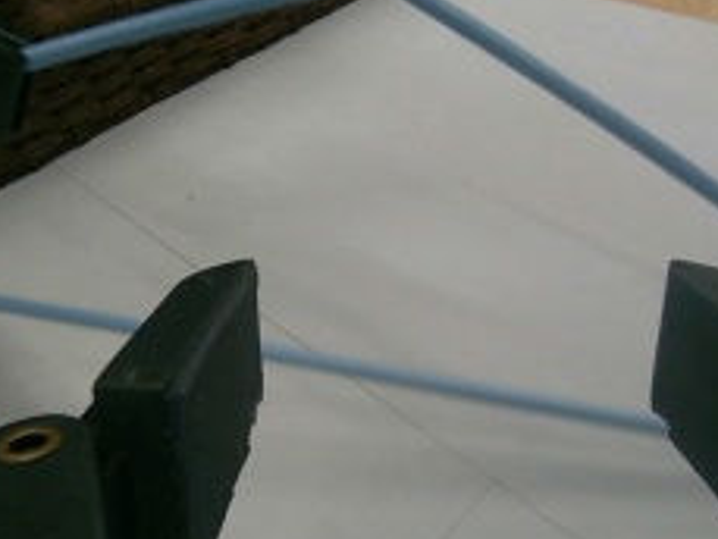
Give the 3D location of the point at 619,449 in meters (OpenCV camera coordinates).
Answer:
(0.079, 0.054, 0.200)

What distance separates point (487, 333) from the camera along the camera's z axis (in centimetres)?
24.1

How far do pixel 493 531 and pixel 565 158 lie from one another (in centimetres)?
17.8

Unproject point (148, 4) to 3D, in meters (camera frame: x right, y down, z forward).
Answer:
(-0.109, -0.139, 0.364)

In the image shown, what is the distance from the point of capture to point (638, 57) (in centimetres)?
35.6

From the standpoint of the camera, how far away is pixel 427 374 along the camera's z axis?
0.232 meters

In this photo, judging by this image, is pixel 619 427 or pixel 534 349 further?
pixel 534 349

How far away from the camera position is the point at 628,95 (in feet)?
1.089

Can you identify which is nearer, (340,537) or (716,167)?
(340,537)

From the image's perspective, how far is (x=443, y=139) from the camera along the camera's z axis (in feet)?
1.079

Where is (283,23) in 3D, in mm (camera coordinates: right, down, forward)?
(-46, -152, 425)

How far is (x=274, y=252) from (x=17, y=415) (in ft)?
0.369

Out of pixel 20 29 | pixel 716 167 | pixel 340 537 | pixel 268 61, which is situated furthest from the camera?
pixel 268 61

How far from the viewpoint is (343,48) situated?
0.409 metres

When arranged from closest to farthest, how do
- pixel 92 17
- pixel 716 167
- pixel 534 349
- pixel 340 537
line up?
pixel 340 537 → pixel 534 349 → pixel 716 167 → pixel 92 17

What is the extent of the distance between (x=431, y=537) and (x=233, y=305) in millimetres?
129

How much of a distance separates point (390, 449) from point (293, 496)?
1.29 inches

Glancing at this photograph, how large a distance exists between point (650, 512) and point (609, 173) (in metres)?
0.156

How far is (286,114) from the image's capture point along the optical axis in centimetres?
36.7

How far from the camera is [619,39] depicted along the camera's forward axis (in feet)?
1.223

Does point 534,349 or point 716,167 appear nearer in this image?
point 534,349

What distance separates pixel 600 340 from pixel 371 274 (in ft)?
0.298

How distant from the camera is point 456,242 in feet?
0.907
